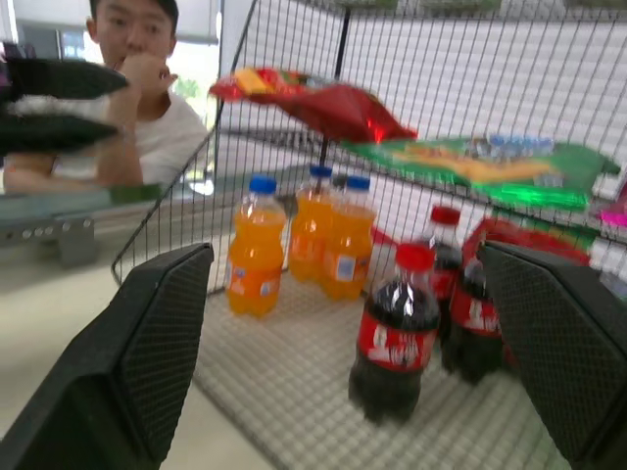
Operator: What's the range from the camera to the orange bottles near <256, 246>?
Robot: 42.3 cm
